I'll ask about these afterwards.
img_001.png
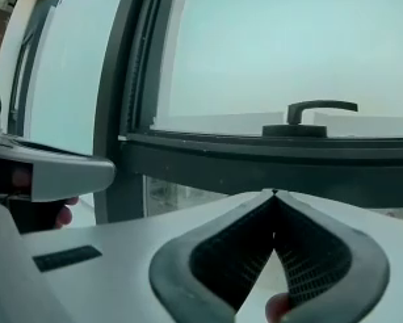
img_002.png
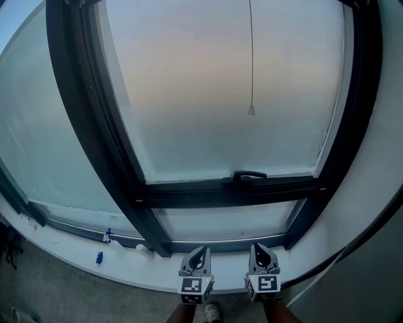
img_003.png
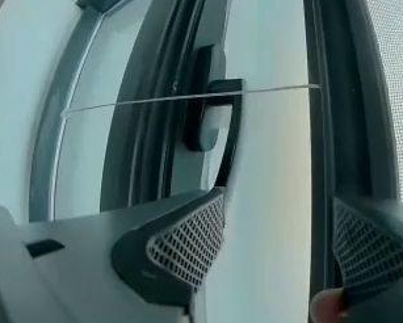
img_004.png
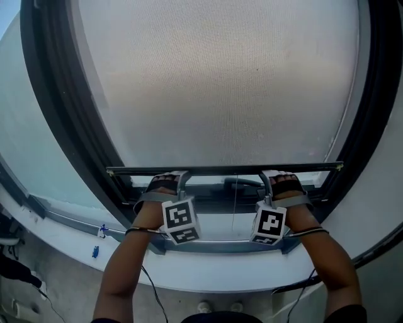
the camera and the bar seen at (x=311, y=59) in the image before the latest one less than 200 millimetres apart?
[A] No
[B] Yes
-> B
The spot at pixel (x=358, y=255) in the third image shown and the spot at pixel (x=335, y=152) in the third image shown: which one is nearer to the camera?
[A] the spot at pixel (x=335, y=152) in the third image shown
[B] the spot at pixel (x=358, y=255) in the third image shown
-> B
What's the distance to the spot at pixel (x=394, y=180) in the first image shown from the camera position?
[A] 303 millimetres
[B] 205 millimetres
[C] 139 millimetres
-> B
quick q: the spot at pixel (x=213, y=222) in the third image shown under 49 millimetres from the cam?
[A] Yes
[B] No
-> B
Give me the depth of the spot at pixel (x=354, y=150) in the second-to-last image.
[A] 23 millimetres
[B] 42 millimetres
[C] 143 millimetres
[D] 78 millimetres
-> D
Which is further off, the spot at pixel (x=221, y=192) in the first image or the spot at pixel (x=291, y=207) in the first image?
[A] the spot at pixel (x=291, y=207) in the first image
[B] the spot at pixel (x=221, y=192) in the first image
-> B
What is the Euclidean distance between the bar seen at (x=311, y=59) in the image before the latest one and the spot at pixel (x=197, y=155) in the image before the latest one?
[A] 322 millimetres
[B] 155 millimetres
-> B
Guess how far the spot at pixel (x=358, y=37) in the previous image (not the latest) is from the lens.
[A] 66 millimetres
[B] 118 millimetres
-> A
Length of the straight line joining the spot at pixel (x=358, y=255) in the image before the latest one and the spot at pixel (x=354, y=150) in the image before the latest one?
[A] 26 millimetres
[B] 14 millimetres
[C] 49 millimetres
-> C
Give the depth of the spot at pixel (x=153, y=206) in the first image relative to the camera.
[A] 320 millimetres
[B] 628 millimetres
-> B
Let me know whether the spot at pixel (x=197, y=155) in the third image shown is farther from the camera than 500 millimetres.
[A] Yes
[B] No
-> B
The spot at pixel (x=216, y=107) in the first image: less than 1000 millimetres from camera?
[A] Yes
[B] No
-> A
